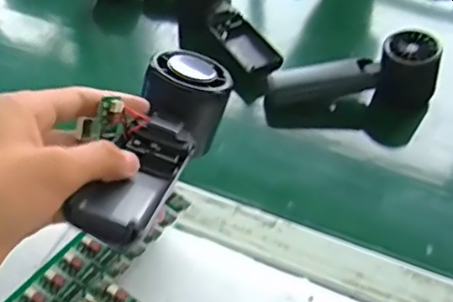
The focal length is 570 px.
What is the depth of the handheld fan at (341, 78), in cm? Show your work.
Endpoints: (270, 74), (438, 72)
Real span ≈ 16.3 cm
Span in the image = √((438 − 270)² + (74 − 72)²) = 168 px
Depth = focal length × real span ÷ span in the image = 570 × 16.3 ÷ 168 = 55.3 cm
